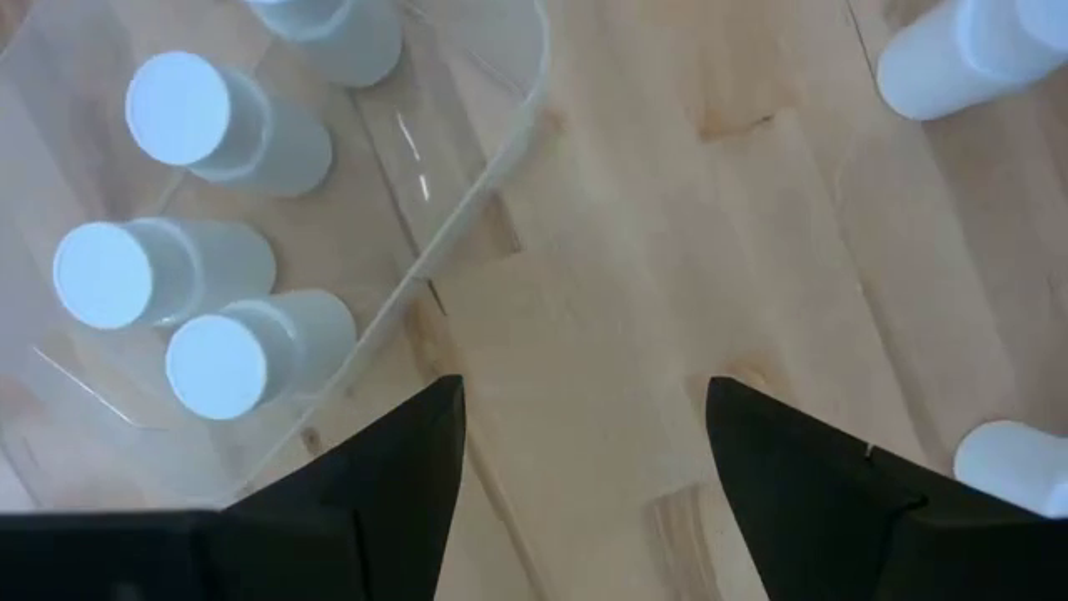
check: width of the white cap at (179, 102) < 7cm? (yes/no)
yes
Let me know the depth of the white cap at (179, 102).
Approximately 178mm.
